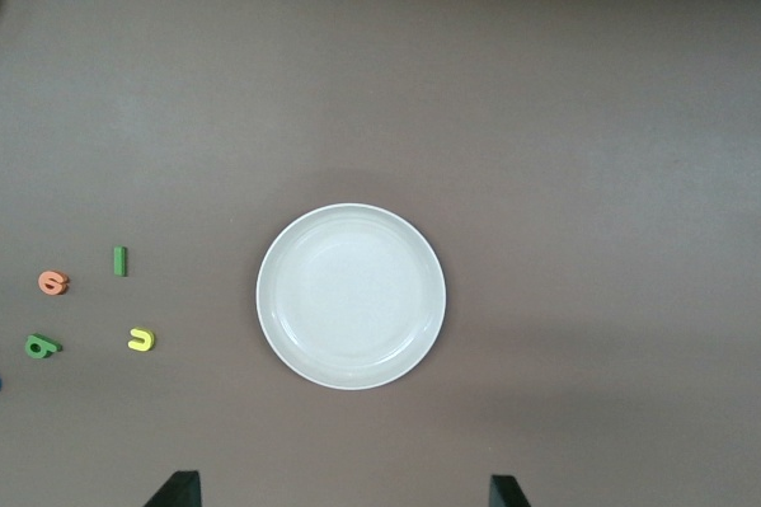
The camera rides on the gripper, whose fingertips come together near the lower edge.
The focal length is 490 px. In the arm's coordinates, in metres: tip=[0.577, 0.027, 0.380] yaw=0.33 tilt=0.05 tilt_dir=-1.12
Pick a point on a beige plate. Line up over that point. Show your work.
Beige plate: at (352, 294)
Going straight down, the gripper lands at: (366, 305)
Error right in the image ≈ -0.015 m
Error up in the image ≈ 0.012 m
Image right, in the arm's axes = (cos(yaw), sin(yaw)) = (cos(0.33), sin(0.33)) = (0.946, 0.324)
Image up, in the arm's axes = (-sin(yaw), cos(yaw)) = (-0.324, 0.946)
Move = error right × image right + error up × image up = -0.015 × (0.946, 0.324) + 0.012 × (-0.324, 0.946) = (-0.018, 0.006) m
Goal = tip + move = (0.577, 0.027) + (-0.018, 0.006) = (0.559, 0.033) m
Length of the move = √((-0.018)² + 0.006²) = 0.019 m
Lined up before the move (within 0.02 m)? 0.019 < 0.02, so yes
